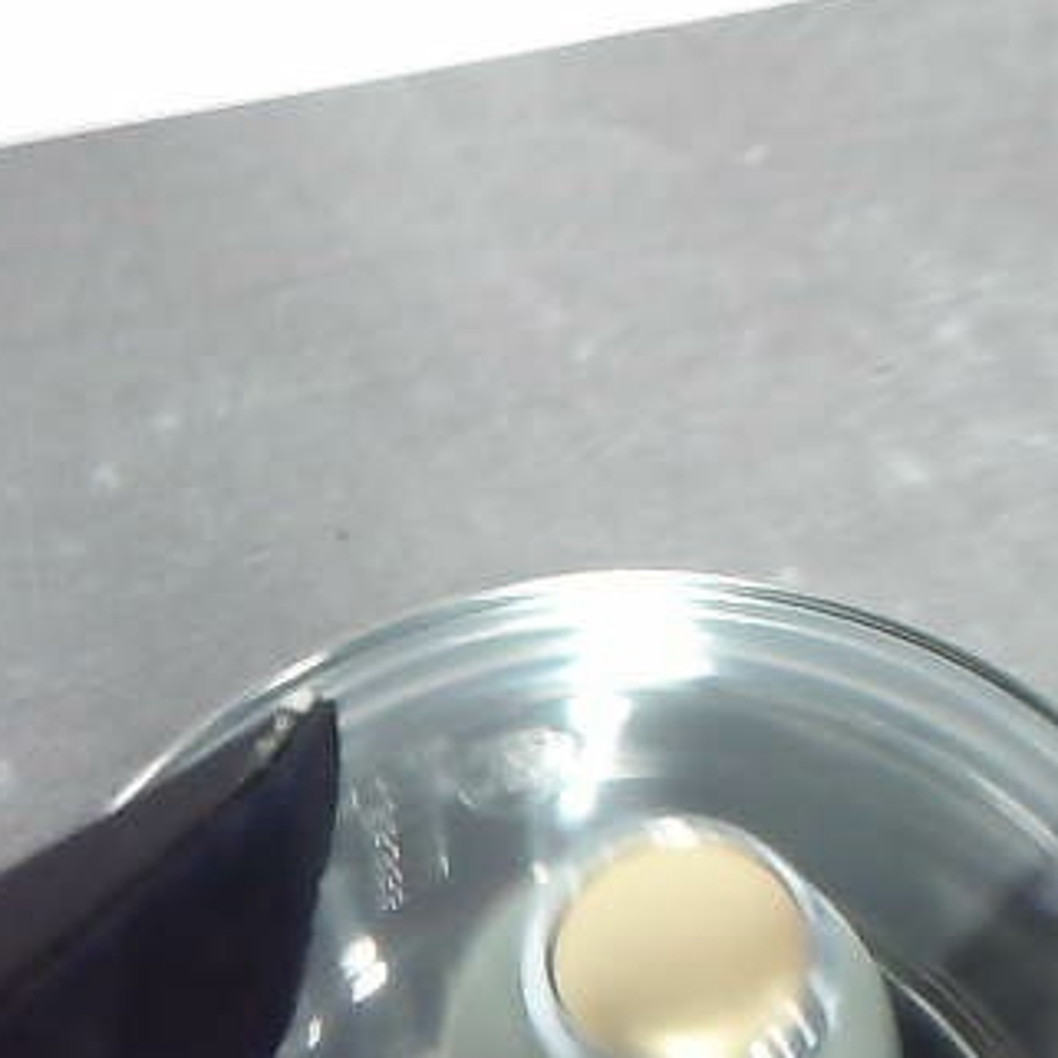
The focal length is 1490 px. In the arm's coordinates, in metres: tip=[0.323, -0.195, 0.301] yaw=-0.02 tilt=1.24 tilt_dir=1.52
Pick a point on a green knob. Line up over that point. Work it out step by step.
Green knob: pixel (680, 980)
Where the gripper would land: below the image
Error right in the image ≈ -0.002 m
Error up in the image ≈ 0.028 m
Image right, in the arm's axes = (cos(yaw), sin(yaw)) = (cos(-0.02), sin(-0.02)) = (1.000, -0.020)
Image up, in the arm's axes = (-sin(yaw), cos(yaw)) = (0.020, 1.000)
Move = error right * image right + error up * image up = -0.002 * (1.000, -0.020) + 0.028 * (0.020, 1.000) = (-0.001, 0.028) m
New position = tip + move = (0.323, -0.195) + (-0.001, 0.028) = (0.322, -0.167) m
Distance to move = sqrt((-0.001)^2 + 0.028^2) = 0.028 m
Lined up before moving (within 0.02 m)? 0.028 >= 0.02, so no
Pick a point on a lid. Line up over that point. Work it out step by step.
Lid: pixel (983, 799)
Where the gripper would land: below the image
Error right in the image ≈ 0.065 m
Error up in the image ≈ 0.114 m
Image right, in the arm's axes = (cos(yaw), sin(yaw)) = (cos(-0.02), sin(-0.02)) = (1.000, -0.020)
Image up, in the arm's axes = (-sin(yaw), cos(yaw)) = (0.020, 1.000)
Move = error right * image right + error up * image up = 0.065 * (1.000, -0.020) + 0.114 * (0.020, 1.000) = (0.067, 0.113) m
New position = tip + move = (0.323, -0.195) + (0.067, 0.113) = (0.390, -0.082) m
Distance to move = sqrt(0.067^2 + 0.113^2) = 0.131 m
Lined up before moving (within 0.02 m)? 0.131 >= 0.02, so no
